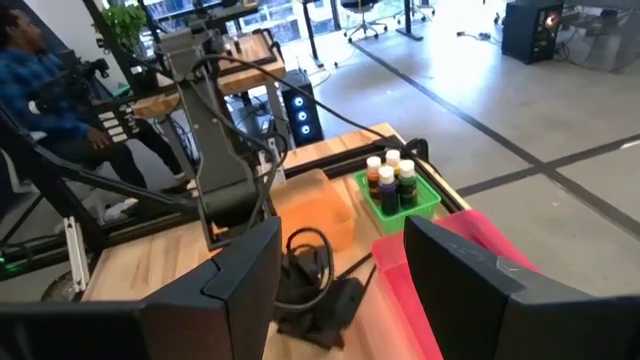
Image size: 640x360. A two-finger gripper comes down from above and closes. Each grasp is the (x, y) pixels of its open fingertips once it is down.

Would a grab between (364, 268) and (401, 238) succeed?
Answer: Yes

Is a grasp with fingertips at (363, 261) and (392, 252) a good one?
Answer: No

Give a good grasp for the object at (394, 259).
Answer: [[363, 267], [405, 240]]

